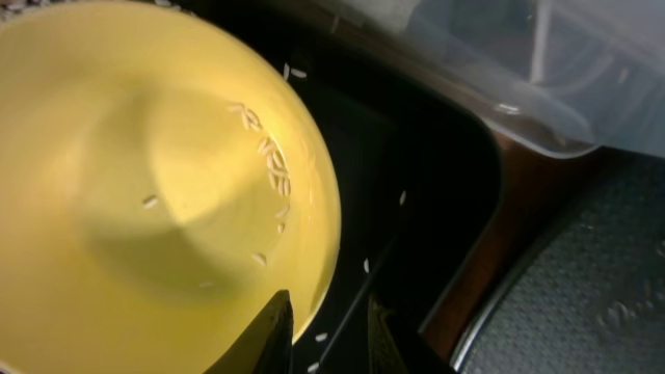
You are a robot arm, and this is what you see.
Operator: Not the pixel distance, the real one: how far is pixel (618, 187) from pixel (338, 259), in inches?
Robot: 5.0
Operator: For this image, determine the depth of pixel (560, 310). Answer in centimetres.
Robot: 15.9
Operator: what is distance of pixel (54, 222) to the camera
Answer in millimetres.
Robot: 126
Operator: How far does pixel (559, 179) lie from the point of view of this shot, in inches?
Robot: 5.6
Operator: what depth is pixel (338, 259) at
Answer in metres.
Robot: 0.153
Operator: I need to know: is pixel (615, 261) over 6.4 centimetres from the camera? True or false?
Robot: True.
